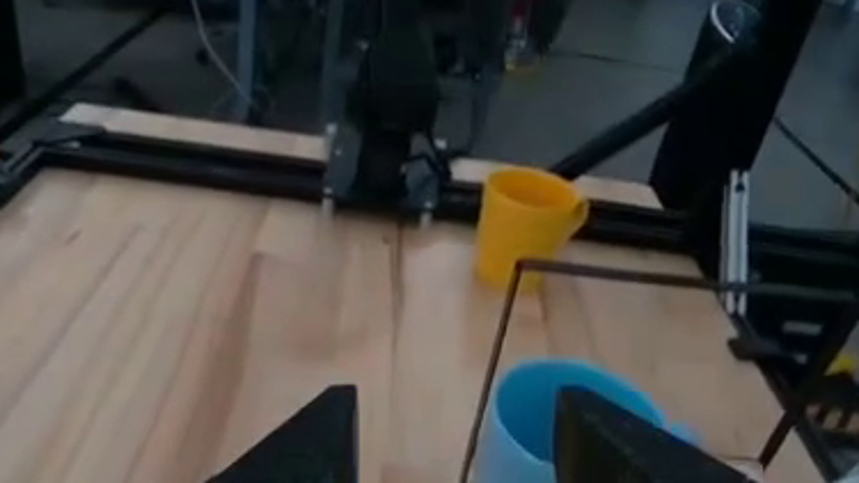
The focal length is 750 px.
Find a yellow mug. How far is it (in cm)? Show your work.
Position in the image: (537, 207)
Opposite edges: (480, 222), (571, 237)
Size in the image = √((571 - 480)² + (237 - 222)²) = 92 px
Actual size ≈ 8.6 cm
Distance = focal length · actual size / size in the image = 750 · 8.6 / 92 = 70.1 cm
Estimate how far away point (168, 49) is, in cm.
393.1
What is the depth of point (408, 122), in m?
0.758
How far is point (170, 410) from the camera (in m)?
0.526
